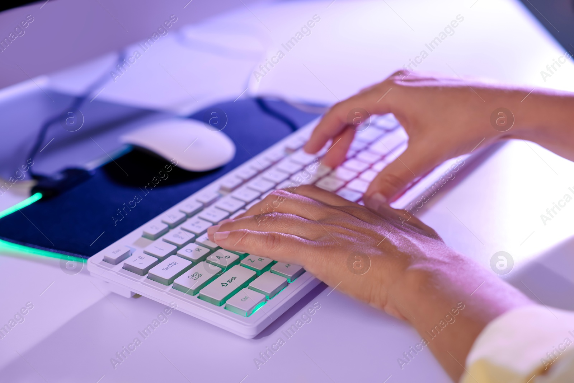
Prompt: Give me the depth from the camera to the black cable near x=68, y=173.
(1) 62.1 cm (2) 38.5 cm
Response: 1

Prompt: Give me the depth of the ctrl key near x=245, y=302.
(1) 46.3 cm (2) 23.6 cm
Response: 1

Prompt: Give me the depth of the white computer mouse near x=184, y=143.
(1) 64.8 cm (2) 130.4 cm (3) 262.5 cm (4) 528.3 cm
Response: 1

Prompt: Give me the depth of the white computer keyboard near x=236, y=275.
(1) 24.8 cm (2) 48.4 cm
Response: 2

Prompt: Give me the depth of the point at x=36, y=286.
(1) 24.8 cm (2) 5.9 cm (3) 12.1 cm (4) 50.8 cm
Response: 4

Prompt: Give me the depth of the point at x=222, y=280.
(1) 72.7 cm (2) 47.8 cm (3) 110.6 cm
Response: 2

